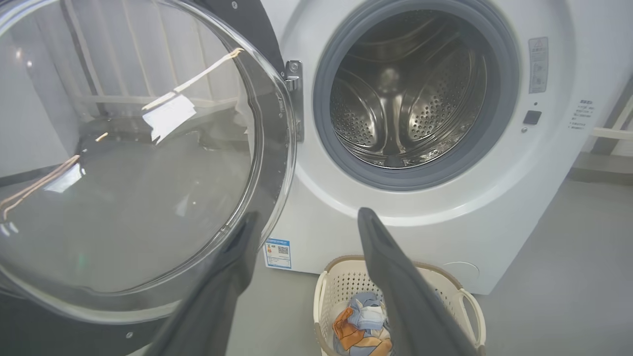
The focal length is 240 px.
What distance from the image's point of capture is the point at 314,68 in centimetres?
39.0

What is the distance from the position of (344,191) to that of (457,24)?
33.0 centimetres

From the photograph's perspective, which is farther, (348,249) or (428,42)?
(348,249)

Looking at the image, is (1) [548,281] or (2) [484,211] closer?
(2) [484,211]

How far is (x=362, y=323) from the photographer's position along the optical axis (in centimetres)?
47.3

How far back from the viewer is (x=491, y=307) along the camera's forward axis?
577 mm

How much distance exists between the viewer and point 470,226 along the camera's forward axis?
491 millimetres

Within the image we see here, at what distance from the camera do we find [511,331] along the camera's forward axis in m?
0.528

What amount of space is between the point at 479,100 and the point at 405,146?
0.140 m

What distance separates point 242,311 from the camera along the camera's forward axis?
57.2 centimetres

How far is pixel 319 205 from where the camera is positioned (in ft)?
1.709

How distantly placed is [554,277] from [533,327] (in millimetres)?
206

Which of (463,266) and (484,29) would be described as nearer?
(484,29)

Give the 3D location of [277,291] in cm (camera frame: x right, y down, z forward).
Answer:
(-9.5, 30.1, 61.8)

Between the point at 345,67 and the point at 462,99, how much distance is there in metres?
0.201

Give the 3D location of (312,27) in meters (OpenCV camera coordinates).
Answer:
(-0.004, -0.214, 0.363)

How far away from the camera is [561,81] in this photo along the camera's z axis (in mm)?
347
